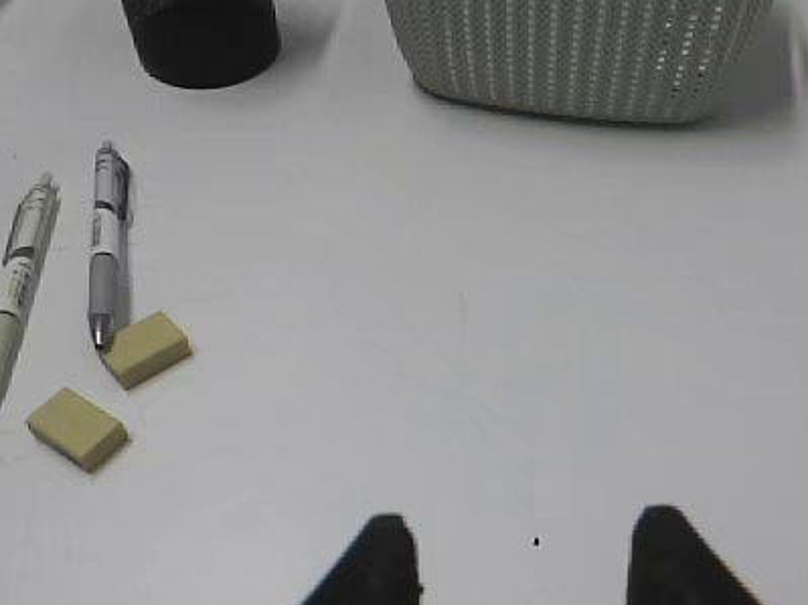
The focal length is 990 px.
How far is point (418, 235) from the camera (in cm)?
46.3
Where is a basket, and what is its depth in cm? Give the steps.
Pixel: (604, 27)
Opposite edges: (393, 29), (756, 29)
Apparent span = 756 - 393 = 363 px
Physical span: about 17.6 cm
Distance from the camera = focal length * physical span / apparent span = 990 * 17.6 / 363 = 48.0 cm
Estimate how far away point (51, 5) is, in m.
0.558
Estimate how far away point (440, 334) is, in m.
0.426
